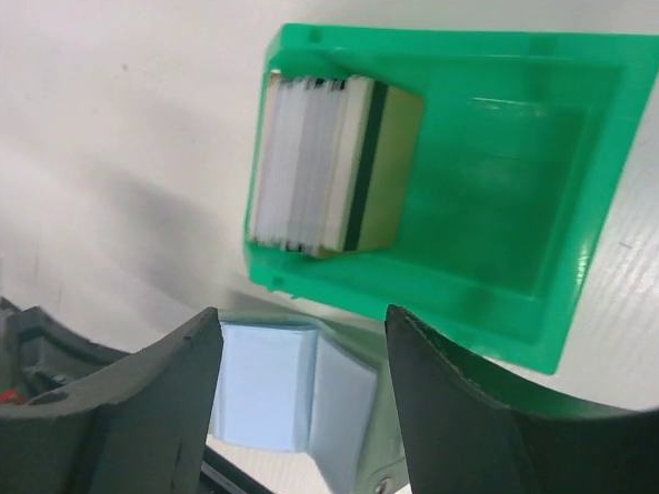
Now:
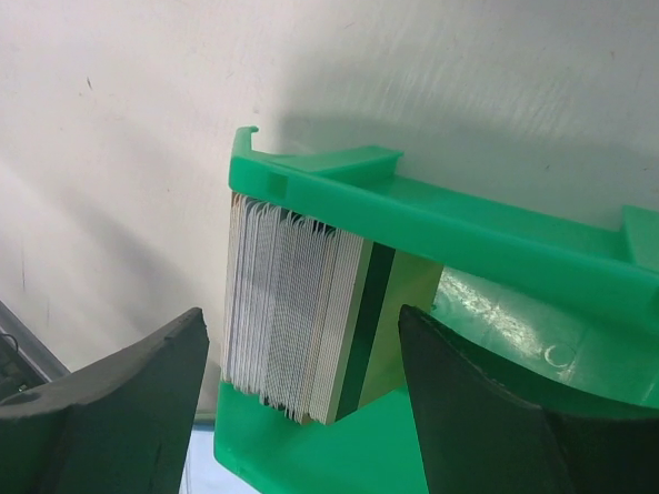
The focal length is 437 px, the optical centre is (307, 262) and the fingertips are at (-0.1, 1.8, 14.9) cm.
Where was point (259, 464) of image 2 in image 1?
[290, 271]
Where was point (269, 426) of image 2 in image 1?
[291, 263]
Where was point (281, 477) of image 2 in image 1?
[309, 278]
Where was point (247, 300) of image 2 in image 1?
[276, 159]
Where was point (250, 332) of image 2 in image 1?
[277, 185]
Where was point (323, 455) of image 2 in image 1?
[338, 272]
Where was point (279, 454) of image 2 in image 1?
[304, 268]
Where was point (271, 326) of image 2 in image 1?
[294, 177]
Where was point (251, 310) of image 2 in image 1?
[279, 167]
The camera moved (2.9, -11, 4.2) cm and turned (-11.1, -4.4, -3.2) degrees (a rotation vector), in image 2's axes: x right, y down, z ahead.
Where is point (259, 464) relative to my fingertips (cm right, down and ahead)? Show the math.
Match in image 1: (290, 271)
Lens distortion: small
Without the rotation = (290, 271) rotated by (11.1, 4.4, 3.2) degrees = (326, 186)
Parallax in y = 186 − 464 = -278 px
Pixels from centre = 186 − 262 = -76 px
Depth = (focal length × move down − pixels from centre × move ahead) ÷ parallax = (437 × (-11) − (-76) × 4.2) ÷ (-278) = (-4807 − (-319.2)) ÷ (-278) = -4487.8 ÷ (-278) = 16.1 cm
Right of the camera = (x − centre x) × depth ÷ focal length = (259 − 307) × 16.1 ÷ 437 = -1.8 cm
Down from the camera = (y − centre y) × depth ÷ focal length = (464 − 262) × 16.1 ÷ 437 = 7.4 cm
From the fingertips = (right, down, depth) − fingertips = (-1.8, 7.4, 16.1) − (-0.1, 1.8, 14.9) = (-1.7, 5.6, 1.2) cm
If I closed now, would that point be between the fingertips? no
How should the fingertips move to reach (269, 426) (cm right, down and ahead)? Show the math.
Match in image 1: (291, 263)
Lens distortion: small
Without the rotation = (291, 263) rotated by (11.1, 4.4, 3.2) degrees = (327, 177)
Parallax in y = 177 − 426 = -249 px
Pixels from centre = 177 − 262 = -85 px
Depth = (focal length × move down − pixels from centre × move ahead) ÷ parallax = (437 × (-11) − (-85) × 4.2) ÷ (-249) = (-4807 − (-357)) ÷ (-249) = -4450 ÷ (-249) = 17.9 cm
Right of the camera = (x − centre x) × depth ÷ focal length = (269 − 307) × 17.9 ÷ 437 = -1.6 cm
Down from the camera = (y − centre y) × depth ÷ focal length = (426 − 262) × 17.9 ÷ 437 = 6.7 cm
From the fingertips = (right, down, depth) − fingertips = (-1.6, 6.7, 17.9) − (-0.1, 1.8, 14.9) = (-1.5, 4.9, 3.0) cm
If I closed now, would that point be between the fingertips? no
